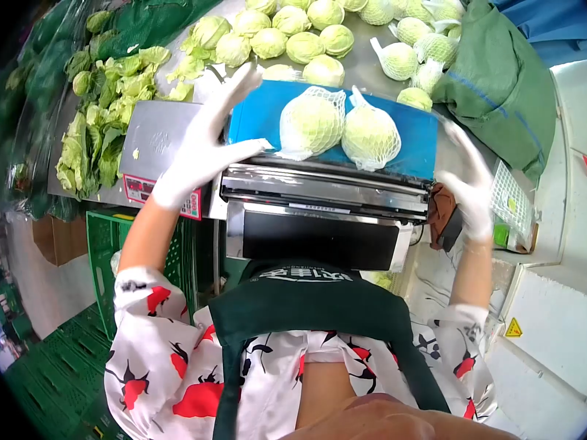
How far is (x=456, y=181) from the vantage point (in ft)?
0.778

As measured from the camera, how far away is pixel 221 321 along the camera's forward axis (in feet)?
0.741

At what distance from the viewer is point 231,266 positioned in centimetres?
140.3

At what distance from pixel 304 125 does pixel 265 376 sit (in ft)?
1.135

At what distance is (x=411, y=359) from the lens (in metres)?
0.192

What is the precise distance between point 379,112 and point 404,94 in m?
0.288

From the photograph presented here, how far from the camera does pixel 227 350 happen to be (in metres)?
0.199

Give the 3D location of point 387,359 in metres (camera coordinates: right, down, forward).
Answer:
(0.096, 0.147, 0.189)

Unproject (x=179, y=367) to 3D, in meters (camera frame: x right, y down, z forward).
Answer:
(-0.111, 0.139, 0.161)

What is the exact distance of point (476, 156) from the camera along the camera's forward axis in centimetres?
22.3

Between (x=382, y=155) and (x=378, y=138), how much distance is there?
35 mm

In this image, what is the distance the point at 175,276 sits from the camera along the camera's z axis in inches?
29.49

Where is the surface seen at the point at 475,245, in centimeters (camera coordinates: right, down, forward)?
(28.5, 4.2, 27.1)

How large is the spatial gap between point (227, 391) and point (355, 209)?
465 millimetres

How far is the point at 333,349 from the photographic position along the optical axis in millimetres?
196

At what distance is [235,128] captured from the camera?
17.57 inches
